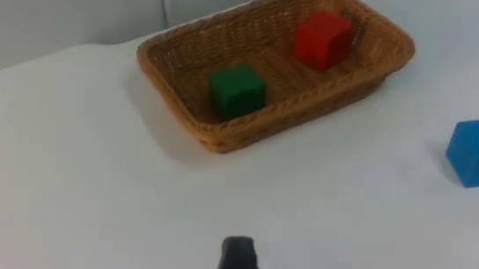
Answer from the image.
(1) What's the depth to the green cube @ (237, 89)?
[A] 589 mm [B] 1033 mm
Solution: A
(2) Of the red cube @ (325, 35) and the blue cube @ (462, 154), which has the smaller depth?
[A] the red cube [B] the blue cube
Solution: B
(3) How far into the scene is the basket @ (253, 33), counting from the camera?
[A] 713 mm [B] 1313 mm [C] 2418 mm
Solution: A
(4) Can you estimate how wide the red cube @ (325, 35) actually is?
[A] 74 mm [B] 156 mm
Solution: A
